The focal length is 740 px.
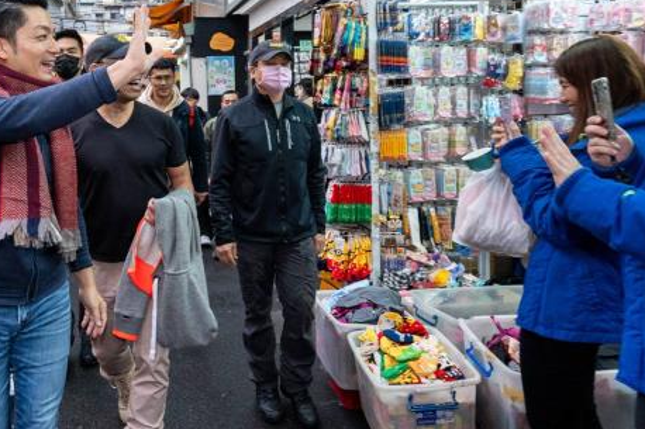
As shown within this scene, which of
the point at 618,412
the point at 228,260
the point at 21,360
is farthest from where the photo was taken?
the point at 228,260

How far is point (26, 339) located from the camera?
274 centimetres

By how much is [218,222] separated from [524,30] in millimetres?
3382

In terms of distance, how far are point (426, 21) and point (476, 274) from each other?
223cm

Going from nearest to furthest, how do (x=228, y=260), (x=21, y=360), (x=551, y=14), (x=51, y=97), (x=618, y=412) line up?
1. (x=51, y=97)
2. (x=21, y=360)
3. (x=618, y=412)
4. (x=228, y=260)
5. (x=551, y=14)

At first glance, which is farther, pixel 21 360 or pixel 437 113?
pixel 437 113

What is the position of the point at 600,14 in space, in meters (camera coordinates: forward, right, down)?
(5.83, 2.22, -1.60)

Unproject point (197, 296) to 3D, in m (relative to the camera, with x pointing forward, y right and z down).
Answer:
(3.43, -0.58, 0.38)

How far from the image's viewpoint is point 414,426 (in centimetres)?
342

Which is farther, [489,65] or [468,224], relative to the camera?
[489,65]

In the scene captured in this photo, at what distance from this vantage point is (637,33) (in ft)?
17.7

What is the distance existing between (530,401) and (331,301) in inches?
87.9

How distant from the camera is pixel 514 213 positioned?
2902 millimetres

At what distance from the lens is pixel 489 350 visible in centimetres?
364

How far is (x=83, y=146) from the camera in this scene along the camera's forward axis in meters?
3.65

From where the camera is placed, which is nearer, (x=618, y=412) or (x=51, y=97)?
(x=51, y=97)

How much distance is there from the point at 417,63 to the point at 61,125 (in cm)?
427

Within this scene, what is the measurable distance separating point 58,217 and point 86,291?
0.43 m

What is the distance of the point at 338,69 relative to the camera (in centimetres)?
624

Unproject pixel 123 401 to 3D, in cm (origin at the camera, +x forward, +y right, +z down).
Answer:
(415, -112, 105)

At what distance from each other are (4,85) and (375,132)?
3707mm

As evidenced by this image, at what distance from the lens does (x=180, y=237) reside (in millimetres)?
3405

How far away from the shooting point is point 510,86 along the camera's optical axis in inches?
246
